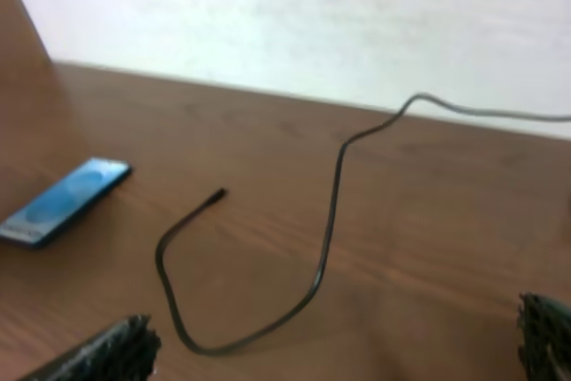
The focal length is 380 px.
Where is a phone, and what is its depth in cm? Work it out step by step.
Position in the image: (65, 200)
Opposite edges: (11, 240), (122, 161)
Size in the image = sqrt((122 - 11)**2 + (240 - 161)**2) = 136 px
Real size ~ 16.0 cm
Depth = focal length * real size / size in the image = 380 * 16.0 / 136 = 44.7 cm
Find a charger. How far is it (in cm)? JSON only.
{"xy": [331, 217], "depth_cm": 42.9}
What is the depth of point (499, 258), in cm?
37.1
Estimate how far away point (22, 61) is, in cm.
86.6
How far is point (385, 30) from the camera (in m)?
0.555
